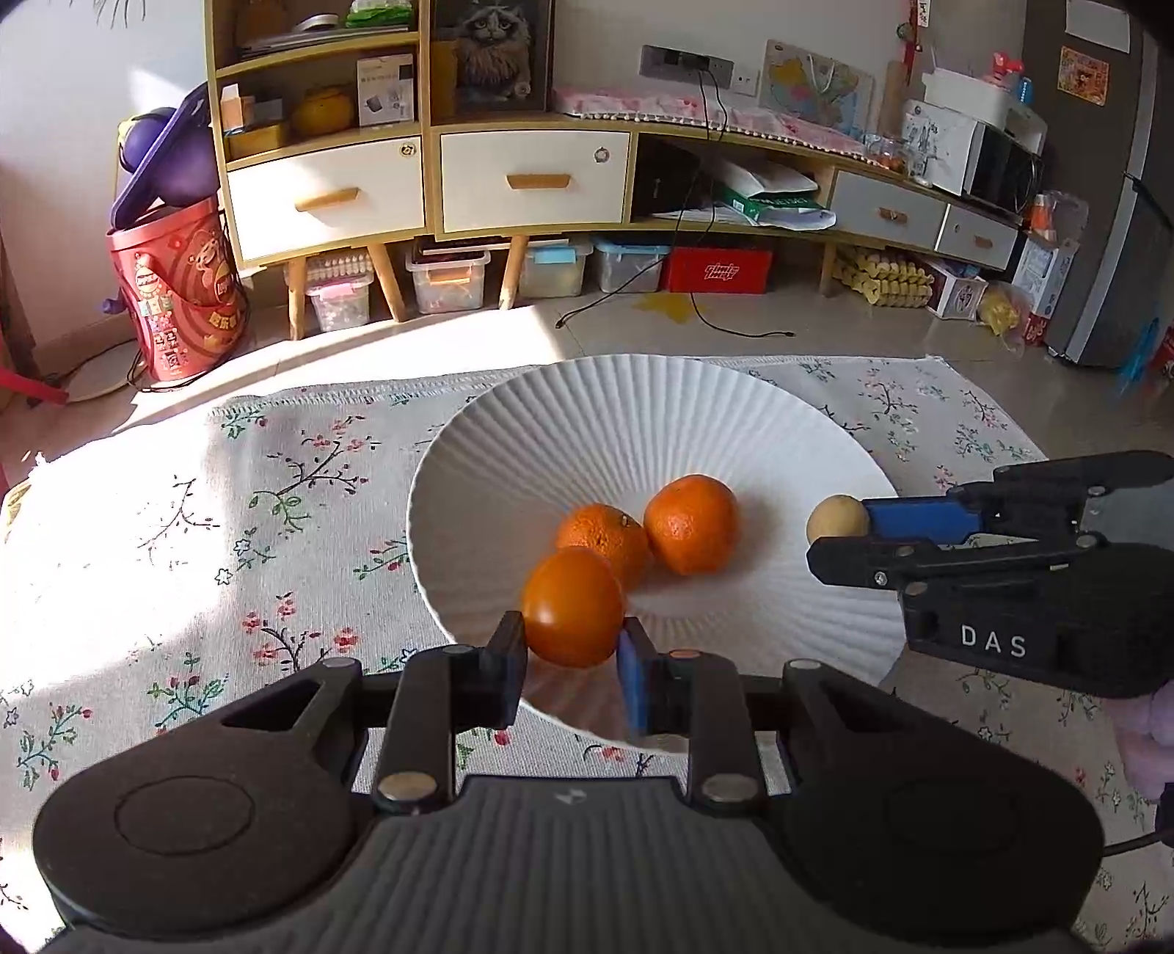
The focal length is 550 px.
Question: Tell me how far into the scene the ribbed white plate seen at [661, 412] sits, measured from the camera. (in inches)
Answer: About 10.8 in

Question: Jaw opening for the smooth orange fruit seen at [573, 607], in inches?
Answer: About 1.1 in

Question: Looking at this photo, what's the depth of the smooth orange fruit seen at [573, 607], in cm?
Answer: About 14.1 cm

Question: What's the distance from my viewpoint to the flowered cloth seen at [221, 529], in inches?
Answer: About 9.0 in

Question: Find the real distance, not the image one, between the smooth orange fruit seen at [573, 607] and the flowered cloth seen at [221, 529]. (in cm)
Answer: About 19.3 cm

